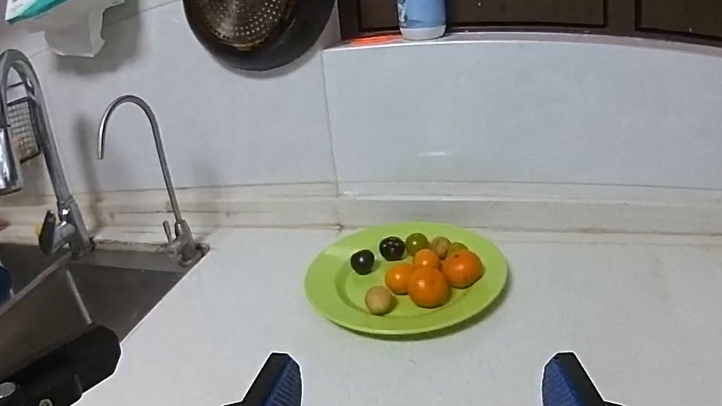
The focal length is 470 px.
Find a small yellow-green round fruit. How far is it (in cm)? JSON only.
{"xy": [379, 300], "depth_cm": 45.1}
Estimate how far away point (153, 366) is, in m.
0.398
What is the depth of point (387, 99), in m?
0.568
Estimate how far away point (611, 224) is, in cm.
57.8
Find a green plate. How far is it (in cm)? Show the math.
Position in the image: (337, 289)
Endpoints: (306, 292), (507, 266)
Size in pixels = √((507 − 306)² + (292 − 266)²) = 203 px
Actual size ≈ 21.7 cm
Distance from the camera = focal length × actual size / size in pixels = 470 × 21.7 / 203 = 50.2 cm
